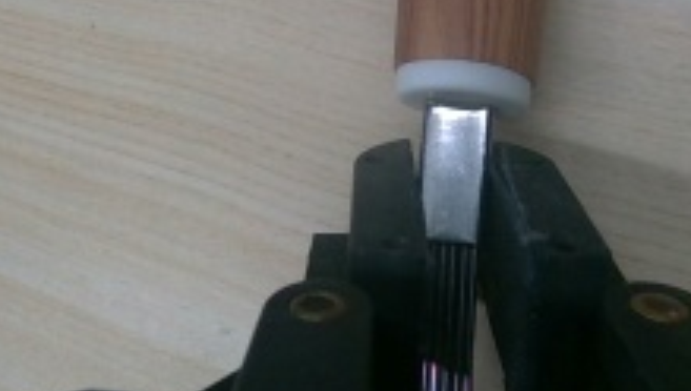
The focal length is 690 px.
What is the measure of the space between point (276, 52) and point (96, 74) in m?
0.042

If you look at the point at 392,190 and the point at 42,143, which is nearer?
the point at 392,190

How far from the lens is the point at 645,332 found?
6.4 centimetres

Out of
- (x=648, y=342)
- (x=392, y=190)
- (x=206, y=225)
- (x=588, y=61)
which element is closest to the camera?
(x=648, y=342)

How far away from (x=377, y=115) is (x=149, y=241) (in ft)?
0.169

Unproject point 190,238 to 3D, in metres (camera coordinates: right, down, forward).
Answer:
(-0.029, 0.008, 0.134)

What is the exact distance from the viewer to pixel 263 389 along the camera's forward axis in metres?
0.059

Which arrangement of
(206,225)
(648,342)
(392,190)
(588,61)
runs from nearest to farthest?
(648,342)
(392,190)
(588,61)
(206,225)

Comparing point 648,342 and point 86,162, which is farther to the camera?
point 86,162

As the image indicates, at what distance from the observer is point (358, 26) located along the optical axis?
0.125 metres

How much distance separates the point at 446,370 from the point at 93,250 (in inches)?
3.32

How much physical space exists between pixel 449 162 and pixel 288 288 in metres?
0.029

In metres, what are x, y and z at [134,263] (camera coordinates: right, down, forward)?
(-0.041, 0.013, 0.138)

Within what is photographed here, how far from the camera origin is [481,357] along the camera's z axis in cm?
9.3

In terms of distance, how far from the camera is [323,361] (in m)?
0.062

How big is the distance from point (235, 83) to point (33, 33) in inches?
2.08

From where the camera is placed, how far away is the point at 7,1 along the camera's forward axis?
156 mm

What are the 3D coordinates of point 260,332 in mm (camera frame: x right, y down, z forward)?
(-8, 13, 66)

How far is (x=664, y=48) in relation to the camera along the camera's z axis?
0.346 ft

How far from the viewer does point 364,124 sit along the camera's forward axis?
0.403 feet

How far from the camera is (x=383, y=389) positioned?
3.00 inches

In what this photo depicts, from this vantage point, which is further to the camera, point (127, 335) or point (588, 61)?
point (127, 335)

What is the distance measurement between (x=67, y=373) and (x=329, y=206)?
0.064 metres
